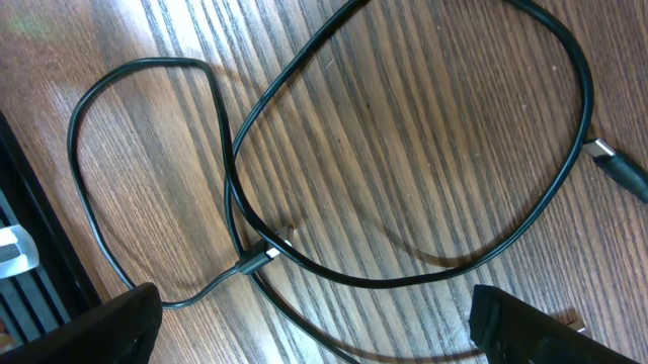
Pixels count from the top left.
To bring the tool in line with the black USB plug @ (620, 167), nudge it right.
The TCP, moving up or down in the tool frame to center on the black USB plug @ (620, 167), needs to go 2.9 cm up.
The black USB plug @ (620, 167) lies ahead of the gripper tips, along the gripper axis, by 3.4 cm.
